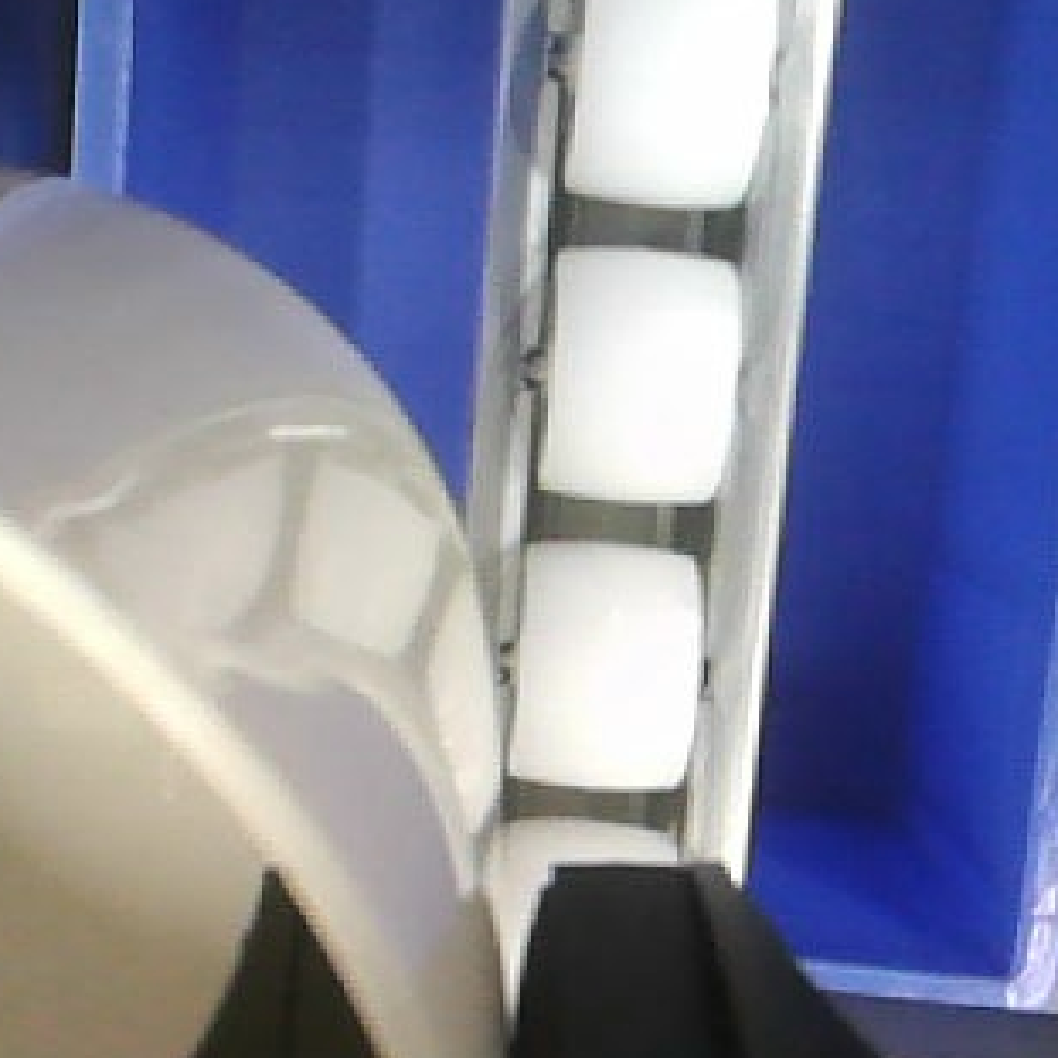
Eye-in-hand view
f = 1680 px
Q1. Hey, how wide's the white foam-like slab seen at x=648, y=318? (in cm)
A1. 2.3 cm.

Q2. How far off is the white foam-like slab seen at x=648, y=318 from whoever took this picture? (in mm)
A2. 207 mm.

